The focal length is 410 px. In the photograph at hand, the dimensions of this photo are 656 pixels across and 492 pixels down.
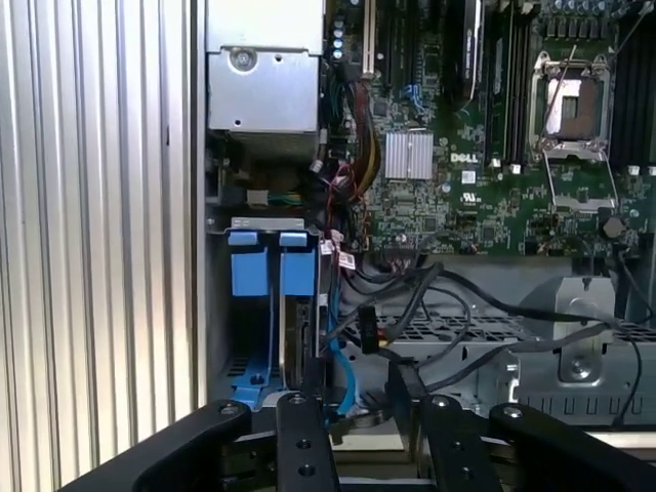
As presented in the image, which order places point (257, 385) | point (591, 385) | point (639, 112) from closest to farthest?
point (257, 385), point (591, 385), point (639, 112)

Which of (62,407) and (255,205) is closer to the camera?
(255,205)

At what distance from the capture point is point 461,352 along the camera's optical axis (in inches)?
12.51

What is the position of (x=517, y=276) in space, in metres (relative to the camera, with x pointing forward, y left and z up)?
(0.408, -0.192, -0.025)

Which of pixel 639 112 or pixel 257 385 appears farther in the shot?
pixel 639 112

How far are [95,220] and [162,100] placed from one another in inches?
5.20

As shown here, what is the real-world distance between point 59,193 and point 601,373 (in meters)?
0.503

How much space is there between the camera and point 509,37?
356 mm

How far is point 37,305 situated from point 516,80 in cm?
50.3

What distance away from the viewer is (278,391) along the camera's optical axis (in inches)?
10.50

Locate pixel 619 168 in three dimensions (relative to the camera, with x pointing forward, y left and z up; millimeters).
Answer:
(386, -282, 80)

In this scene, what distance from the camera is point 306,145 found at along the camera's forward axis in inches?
10.69

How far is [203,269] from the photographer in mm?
235

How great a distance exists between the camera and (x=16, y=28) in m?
0.371

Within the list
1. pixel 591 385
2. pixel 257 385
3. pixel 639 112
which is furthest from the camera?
pixel 639 112

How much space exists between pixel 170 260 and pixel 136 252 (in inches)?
1.30

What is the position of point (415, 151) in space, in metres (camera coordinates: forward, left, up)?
(0.373, -0.081, 0.092)

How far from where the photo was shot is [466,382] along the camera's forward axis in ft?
1.038

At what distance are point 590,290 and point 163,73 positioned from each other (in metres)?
0.422

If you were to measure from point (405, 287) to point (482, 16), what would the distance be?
0.234m

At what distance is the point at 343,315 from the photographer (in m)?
0.392

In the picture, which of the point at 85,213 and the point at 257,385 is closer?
the point at 257,385

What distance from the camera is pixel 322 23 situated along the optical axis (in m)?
0.229
